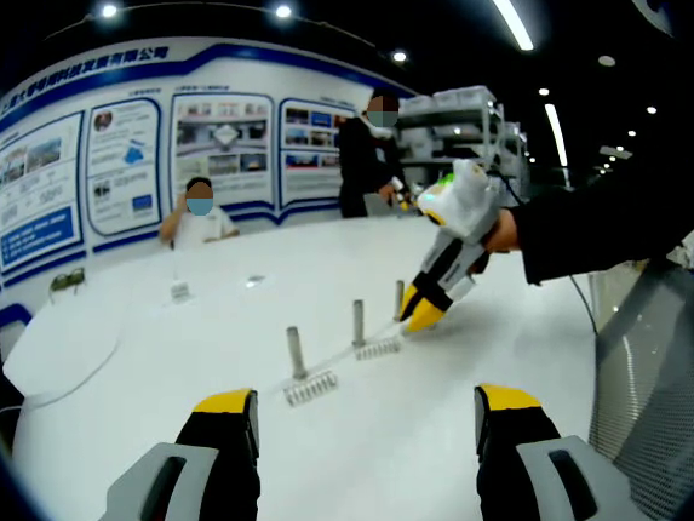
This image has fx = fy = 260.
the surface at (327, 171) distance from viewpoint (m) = 2.63
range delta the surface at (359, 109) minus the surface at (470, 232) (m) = 2.43
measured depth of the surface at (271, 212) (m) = 2.34
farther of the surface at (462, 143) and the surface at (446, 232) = surface at (462, 143)
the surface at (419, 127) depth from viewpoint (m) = 2.75
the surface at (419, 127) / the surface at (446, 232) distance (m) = 3.02
